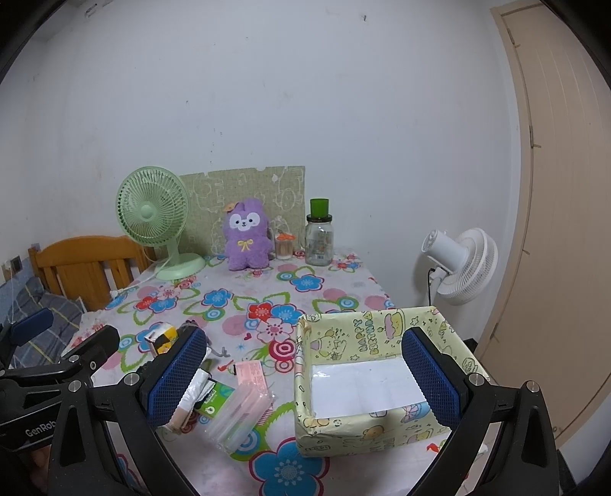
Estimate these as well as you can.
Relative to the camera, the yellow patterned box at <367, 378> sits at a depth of 0.295 m.
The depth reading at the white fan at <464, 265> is 0.655 m.
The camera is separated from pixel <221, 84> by 0.572 m.
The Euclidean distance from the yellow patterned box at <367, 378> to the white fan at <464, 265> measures 0.594 m.
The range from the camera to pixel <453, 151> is 0.715 m.
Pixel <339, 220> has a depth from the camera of 0.787 m.
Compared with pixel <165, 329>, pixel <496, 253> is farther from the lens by 0.281 m.
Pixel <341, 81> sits 0.607 m from the camera.
